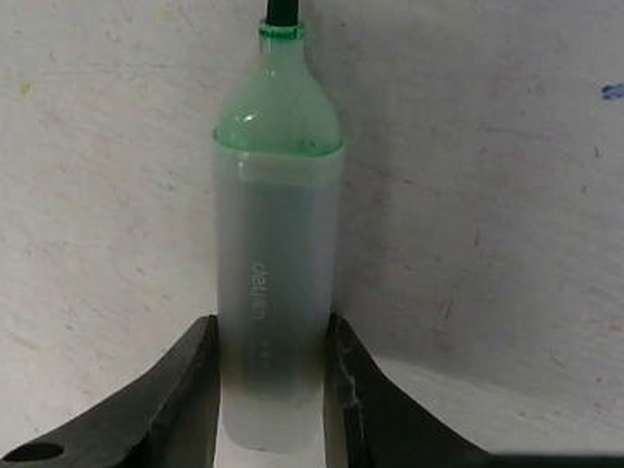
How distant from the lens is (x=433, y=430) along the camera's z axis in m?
0.086

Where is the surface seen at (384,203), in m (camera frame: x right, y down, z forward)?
(0.014, -0.006, 0.124)

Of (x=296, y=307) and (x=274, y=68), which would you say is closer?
(x=274, y=68)

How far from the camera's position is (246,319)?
0.130 meters

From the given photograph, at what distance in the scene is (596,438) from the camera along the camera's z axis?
137mm

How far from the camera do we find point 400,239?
0.127m

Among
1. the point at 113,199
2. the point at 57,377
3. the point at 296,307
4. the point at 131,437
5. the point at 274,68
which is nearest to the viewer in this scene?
the point at 131,437

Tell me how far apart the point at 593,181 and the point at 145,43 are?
0.084 m

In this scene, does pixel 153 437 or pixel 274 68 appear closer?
pixel 153 437

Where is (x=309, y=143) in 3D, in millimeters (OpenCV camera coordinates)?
(0, -15, 110)

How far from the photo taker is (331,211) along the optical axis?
12.1cm

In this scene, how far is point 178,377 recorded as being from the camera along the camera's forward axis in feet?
0.344

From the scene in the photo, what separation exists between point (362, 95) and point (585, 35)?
36 mm

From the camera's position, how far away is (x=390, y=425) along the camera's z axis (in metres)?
0.086

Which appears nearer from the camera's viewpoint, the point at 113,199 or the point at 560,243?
the point at 560,243

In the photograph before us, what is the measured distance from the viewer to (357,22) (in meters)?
0.107

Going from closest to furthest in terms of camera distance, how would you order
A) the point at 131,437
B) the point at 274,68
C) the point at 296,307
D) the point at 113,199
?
1. the point at 131,437
2. the point at 274,68
3. the point at 296,307
4. the point at 113,199

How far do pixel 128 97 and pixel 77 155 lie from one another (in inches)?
0.96

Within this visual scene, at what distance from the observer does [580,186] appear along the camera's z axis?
0.108 metres

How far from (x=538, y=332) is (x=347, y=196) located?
1.81 inches

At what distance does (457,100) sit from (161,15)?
56 millimetres

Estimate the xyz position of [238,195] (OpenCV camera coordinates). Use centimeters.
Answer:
(-1.3, -0.7, 11.6)
